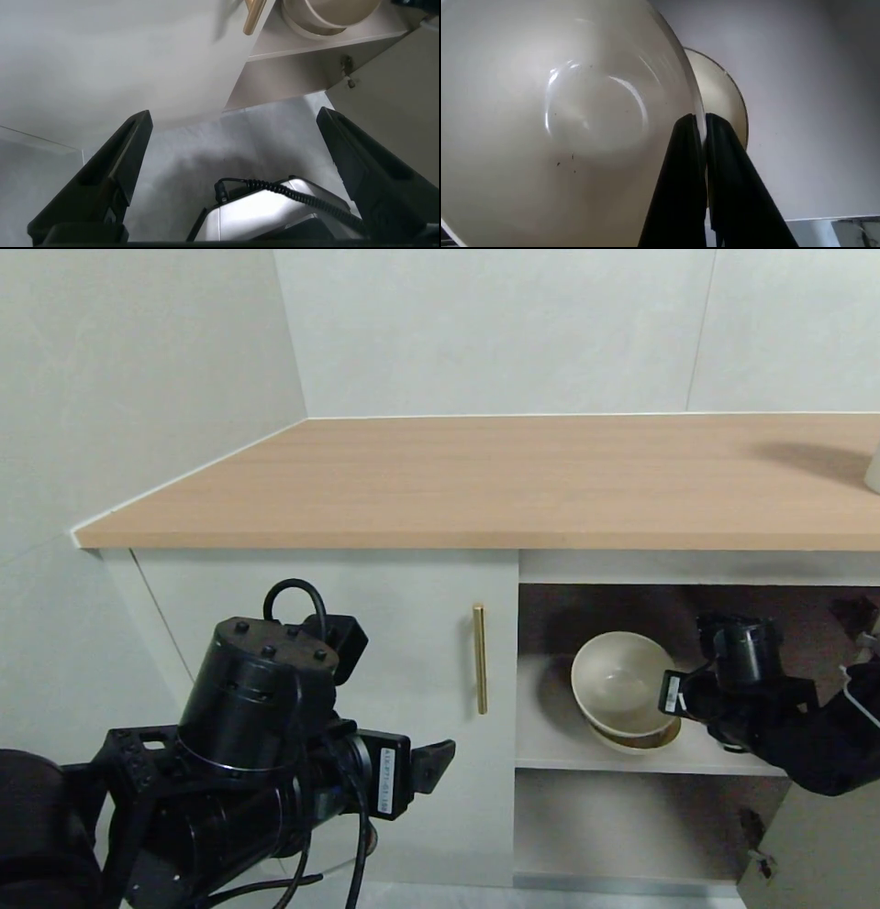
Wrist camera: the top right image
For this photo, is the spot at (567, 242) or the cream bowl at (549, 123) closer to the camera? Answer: Pretty sure it's the spot at (567, 242).
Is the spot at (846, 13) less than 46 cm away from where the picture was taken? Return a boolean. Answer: True
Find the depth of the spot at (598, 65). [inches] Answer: I'd estimate 7.3 in.
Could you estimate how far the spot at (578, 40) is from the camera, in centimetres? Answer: Around 17.8 cm.
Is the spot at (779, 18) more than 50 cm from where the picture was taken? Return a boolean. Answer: False
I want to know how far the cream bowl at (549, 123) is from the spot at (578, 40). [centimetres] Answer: Roughly 5.9 cm in a straight line.
